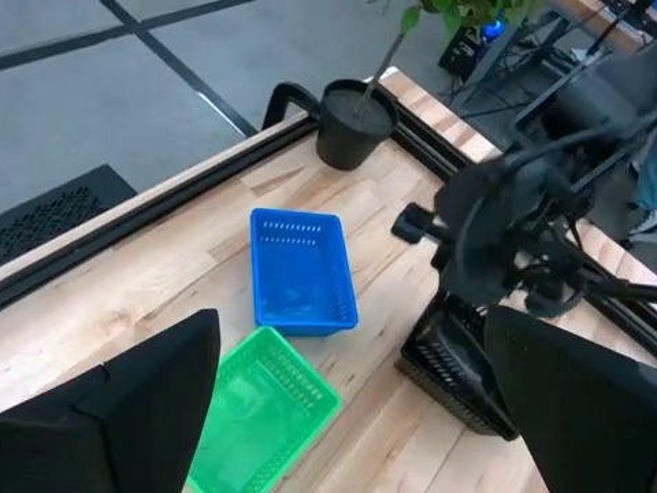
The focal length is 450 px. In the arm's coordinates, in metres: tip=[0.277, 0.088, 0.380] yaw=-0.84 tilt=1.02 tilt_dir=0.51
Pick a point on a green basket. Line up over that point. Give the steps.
Green basket: at (275, 404)
Where the gripper would land: below the image
Gap right in the image ≈ 0.077 m
Gap up in the image ≈ 0.100 m
Image right, in the arm's axes = (cos(yaw), sin(yaw)) = (cos(-0.84), sin(-0.84)) = (0.667, -0.745)
Image up, in the arm's axes = (-sin(yaw), cos(yaw)) = (0.745, 0.667)
Move = gap right × image right + gap up × image up = 0.077 × (0.667, -0.745) + 0.100 × (0.745, 0.667) = (0.126, 0.009) m
New position = tip + move = (0.277, 0.088) + (0.126, 0.009) = (0.403, 0.097) m
Distance to move = √(0.126² + 0.009²) = 0.126 m
Already lined up (within 0.02 m)? 0.126 ≥ 0.02, so no
